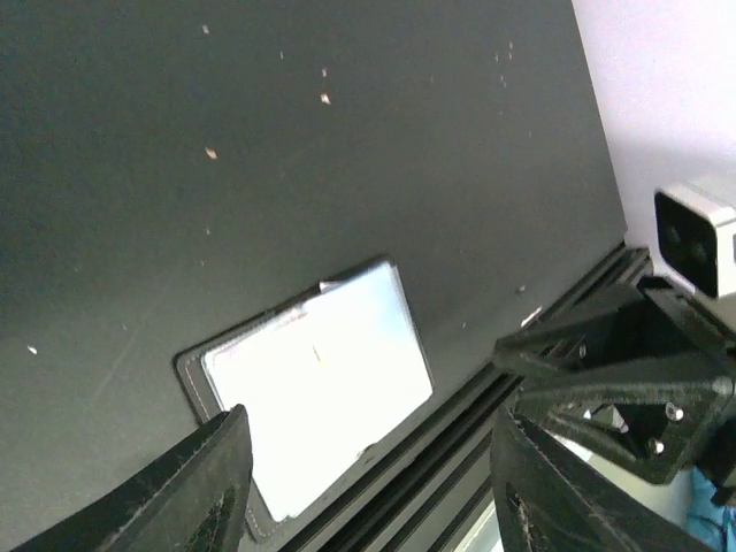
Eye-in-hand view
Would you say point <153, 365> sits under 10 centimetres away from the camera?
no
Tell me which of point <243, 435> and point <300, 84> sits nearer to the lens.
point <243, 435>
Give the depth of point <238, 300> relative to the camera. A rough figure will do. Write numbers in words.
twenty-three centimetres
How far from the camera would you say point <36, 257> is? A rough figure will do. Write numbers in words.
eighteen centimetres
How far are point <153, 365> and point <176, 170> from each other? A rough figure will do. Write numbers in words.
nine centimetres
Guess how far point <176, 170> is from the lens. A rough figure will do. Write numbers in words.
twenty-two centimetres
